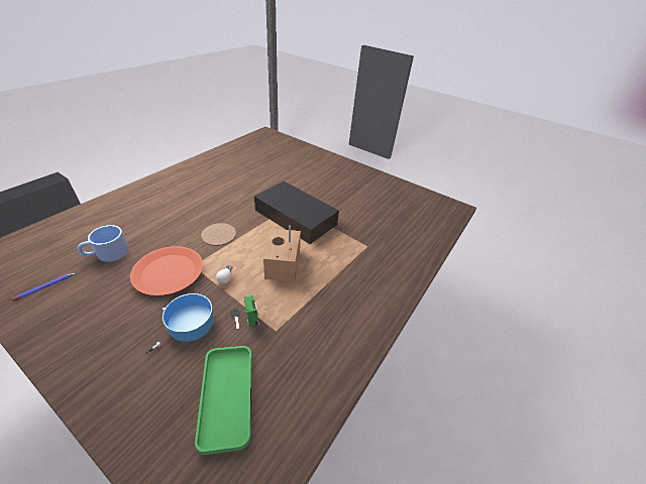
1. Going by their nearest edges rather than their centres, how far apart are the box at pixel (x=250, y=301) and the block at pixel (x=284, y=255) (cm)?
10.0
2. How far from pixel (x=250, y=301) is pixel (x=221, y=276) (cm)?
13.2
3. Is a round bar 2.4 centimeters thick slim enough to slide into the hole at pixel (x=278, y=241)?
yes
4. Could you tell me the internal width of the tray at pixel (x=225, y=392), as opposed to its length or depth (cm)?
8.4
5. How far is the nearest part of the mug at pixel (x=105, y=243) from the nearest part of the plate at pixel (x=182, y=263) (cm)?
6.2
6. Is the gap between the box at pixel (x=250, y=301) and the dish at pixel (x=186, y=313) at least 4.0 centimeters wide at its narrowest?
yes
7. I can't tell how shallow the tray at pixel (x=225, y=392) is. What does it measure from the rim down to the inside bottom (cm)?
1.3
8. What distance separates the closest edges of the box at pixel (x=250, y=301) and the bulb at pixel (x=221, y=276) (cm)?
9.9
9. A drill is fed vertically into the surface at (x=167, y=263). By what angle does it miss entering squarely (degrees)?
0
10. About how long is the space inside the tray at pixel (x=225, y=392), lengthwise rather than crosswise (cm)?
18.5
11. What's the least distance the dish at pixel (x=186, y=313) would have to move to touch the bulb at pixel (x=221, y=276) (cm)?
6.8
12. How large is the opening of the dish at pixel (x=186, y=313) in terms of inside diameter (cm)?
10.0
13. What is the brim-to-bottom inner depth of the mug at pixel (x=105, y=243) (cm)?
6.1
